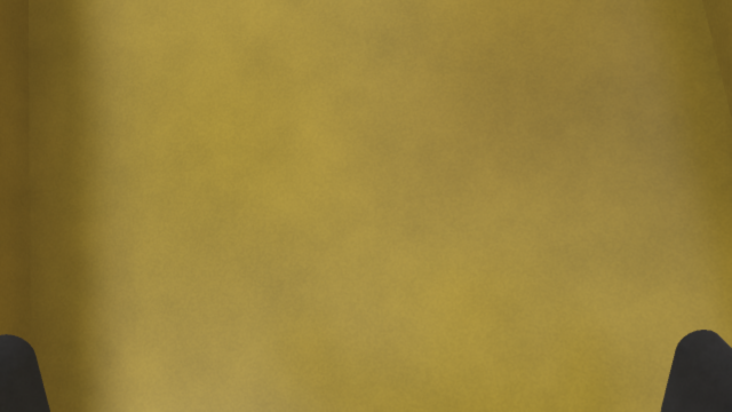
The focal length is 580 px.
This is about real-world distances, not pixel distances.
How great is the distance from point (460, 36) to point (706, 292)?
9.5 centimetres

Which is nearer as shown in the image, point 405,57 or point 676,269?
point 676,269

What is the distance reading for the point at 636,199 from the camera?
5.98 inches

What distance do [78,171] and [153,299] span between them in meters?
0.049

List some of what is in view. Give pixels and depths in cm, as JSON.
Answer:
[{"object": "tray", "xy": [364, 201], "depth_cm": 16.5}]

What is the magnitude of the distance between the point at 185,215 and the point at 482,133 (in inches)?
3.58

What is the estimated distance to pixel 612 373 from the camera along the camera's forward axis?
0.146 m

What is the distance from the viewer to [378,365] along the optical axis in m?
0.157

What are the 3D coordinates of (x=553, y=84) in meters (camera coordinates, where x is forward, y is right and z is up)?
(0.161, 0.052, 0.034)

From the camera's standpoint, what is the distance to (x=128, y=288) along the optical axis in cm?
17.3

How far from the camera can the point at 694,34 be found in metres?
0.156

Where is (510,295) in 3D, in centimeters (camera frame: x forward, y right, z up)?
(15.4, 3.8, -2.4)

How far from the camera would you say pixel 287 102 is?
0.174 metres

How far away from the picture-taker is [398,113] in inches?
6.60

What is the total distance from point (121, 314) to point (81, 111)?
0.067 metres

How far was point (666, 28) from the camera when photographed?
0.158 meters

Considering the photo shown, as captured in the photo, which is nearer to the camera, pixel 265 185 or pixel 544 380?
pixel 544 380

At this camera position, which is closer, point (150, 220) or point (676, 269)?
point (676, 269)
